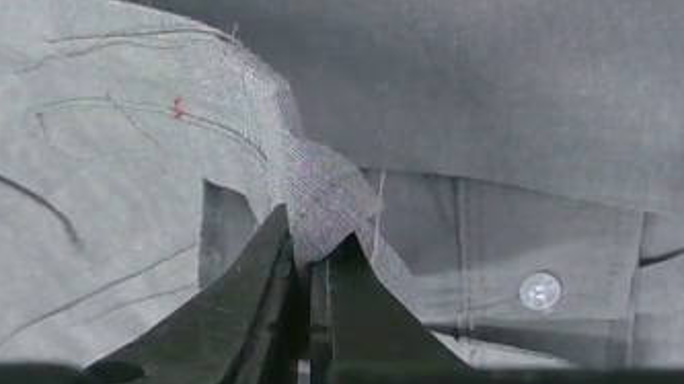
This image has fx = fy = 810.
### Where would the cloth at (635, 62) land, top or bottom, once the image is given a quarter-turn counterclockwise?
top

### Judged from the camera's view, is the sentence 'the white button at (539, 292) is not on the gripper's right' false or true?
false

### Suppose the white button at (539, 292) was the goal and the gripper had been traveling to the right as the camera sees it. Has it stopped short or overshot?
stopped short

